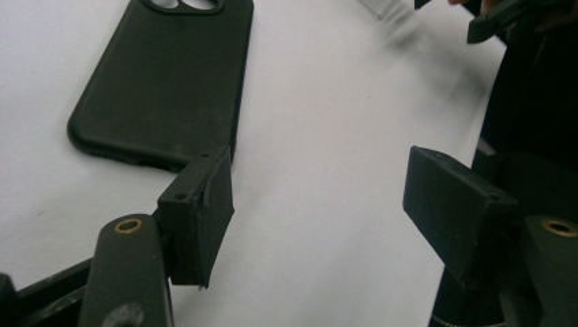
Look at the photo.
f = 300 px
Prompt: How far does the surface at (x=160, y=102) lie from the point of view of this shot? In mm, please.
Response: Roughly 158 mm from the viewpoint.

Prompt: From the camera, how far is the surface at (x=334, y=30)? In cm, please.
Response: Roughly 28.1 cm.

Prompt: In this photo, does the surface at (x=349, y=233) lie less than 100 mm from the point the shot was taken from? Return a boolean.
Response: false

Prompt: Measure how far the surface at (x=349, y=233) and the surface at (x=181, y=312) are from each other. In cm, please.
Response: My estimate is 10.2 cm.

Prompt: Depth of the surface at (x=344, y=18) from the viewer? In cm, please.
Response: It's 30.0 cm away.

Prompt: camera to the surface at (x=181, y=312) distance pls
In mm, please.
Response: Somewhere near 126 mm.

